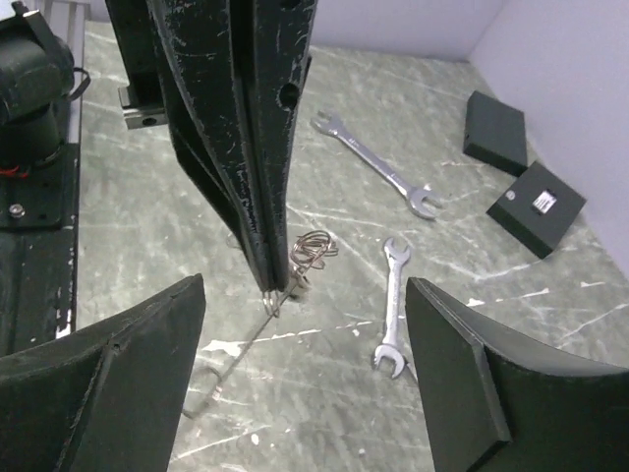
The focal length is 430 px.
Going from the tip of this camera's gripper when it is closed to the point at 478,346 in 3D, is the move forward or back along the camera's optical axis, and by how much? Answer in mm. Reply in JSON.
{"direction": "back", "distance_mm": 68}

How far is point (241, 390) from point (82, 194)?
0.26 metres

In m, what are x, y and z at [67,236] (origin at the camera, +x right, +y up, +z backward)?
(-0.237, 0.000, -0.411)

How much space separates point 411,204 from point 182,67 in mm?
469

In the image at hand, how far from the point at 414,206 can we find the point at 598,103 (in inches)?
13.81

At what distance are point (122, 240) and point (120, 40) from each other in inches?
12.57

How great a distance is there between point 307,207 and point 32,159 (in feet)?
0.95

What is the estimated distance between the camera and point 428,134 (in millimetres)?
676

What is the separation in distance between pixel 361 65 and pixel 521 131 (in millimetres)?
296

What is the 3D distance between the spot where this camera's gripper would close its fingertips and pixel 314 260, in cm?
32.5

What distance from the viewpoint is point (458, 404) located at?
0.305ft

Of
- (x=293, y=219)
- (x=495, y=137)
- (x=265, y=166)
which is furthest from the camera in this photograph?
(x=495, y=137)

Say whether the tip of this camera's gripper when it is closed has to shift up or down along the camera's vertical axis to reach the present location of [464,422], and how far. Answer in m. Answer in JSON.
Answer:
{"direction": "down", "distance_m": 0.021}

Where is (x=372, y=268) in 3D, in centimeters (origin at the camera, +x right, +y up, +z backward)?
(6.8, -3.8, -49.2)

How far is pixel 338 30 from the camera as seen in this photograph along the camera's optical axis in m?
0.75

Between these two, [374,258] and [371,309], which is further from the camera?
[374,258]

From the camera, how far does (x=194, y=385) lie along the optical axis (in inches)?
14.45

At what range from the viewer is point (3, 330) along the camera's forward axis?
349 millimetres

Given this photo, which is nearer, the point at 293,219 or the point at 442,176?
the point at 293,219

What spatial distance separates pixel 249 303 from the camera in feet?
1.39

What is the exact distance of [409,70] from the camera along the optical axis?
0.78 m

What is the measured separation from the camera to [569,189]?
65.3cm

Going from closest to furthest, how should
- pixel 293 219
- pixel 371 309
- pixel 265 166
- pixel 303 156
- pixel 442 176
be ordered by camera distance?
pixel 265 166 → pixel 371 309 → pixel 293 219 → pixel 303 156 → pixel 442 176

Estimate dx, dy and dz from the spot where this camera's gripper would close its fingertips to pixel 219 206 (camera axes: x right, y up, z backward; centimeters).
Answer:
(-4.0, 3.1, -4.4)

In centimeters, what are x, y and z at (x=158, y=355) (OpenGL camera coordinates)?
(-3.9, -3.0, -10.7)

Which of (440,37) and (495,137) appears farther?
(440,37)

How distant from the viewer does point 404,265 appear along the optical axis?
1.662ft
